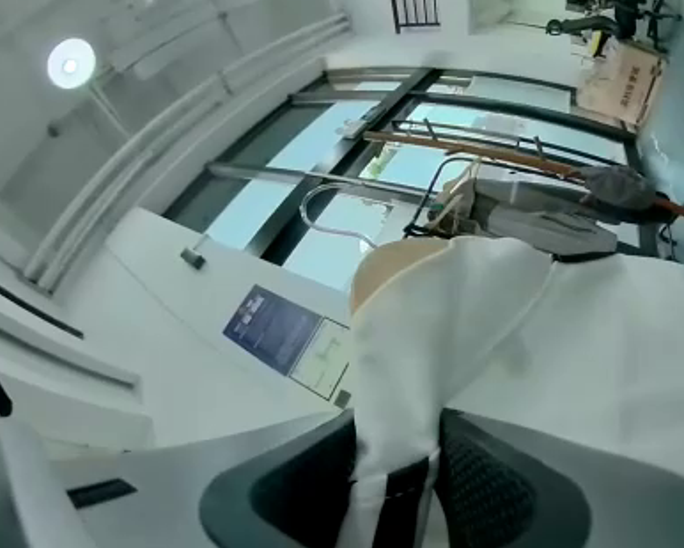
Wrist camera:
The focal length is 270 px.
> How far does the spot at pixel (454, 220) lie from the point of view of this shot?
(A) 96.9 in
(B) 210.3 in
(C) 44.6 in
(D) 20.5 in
C
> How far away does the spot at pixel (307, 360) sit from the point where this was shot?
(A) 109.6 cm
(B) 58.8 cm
A
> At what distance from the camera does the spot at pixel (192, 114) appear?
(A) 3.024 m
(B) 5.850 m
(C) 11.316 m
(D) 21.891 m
A
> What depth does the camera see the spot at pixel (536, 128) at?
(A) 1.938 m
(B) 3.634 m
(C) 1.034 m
A
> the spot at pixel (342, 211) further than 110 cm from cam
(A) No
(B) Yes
B
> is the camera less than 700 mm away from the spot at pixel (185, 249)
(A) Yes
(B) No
B
